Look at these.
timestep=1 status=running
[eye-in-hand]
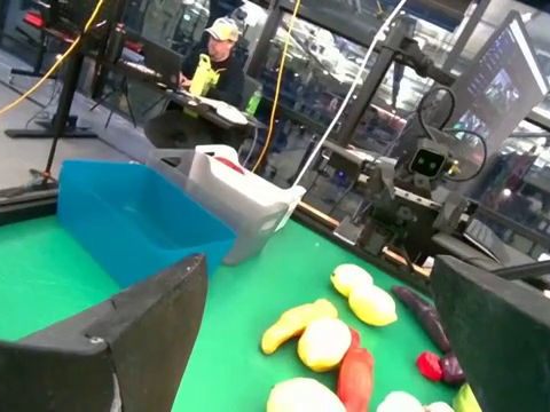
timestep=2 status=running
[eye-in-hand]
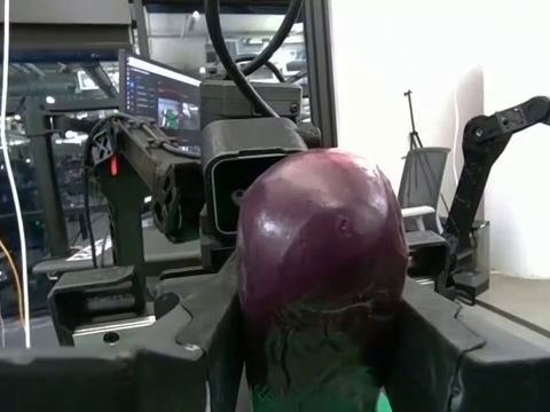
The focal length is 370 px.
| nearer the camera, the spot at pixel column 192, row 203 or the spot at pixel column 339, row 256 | the spot at pixel column 339, row 256 |
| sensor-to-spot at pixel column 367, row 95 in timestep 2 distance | 3.33m |
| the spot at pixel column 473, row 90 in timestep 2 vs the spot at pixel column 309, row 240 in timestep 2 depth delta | 2.94m |
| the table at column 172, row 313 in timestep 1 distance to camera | 0.09m |
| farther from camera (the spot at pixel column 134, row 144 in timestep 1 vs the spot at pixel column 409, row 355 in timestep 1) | the spot at pixel column 134, row 144 in timestep 1 |
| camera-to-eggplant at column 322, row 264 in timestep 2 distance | 0.07m |
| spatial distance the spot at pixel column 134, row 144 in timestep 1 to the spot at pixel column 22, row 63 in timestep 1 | 1.47m |
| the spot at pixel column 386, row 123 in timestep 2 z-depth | 3.36m |
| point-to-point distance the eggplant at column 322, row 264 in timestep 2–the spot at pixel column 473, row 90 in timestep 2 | 3.48m |
